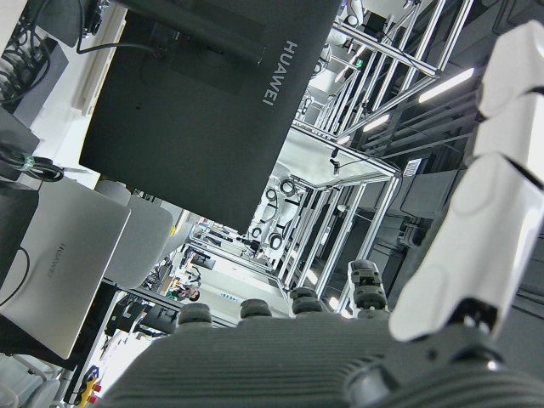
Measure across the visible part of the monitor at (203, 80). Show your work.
True size ≈ 29.9 cm
Edge pixels: (126, 48), (293, 117)
Size in the image = sqrt((293 - 126)^2 + (117 - 48)^2) = 181 px
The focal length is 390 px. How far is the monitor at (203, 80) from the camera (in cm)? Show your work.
Distance = focal length * true size / size in the image = 390 * 29.9 / 181 = 64.4 cm
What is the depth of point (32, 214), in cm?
71.2
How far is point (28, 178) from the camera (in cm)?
77.1
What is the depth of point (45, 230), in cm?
79.0
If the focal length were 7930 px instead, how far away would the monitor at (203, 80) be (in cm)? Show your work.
Distance = focal length * true size / size in the image = 7930 * 29.9 / 181 = 1310.0 cm
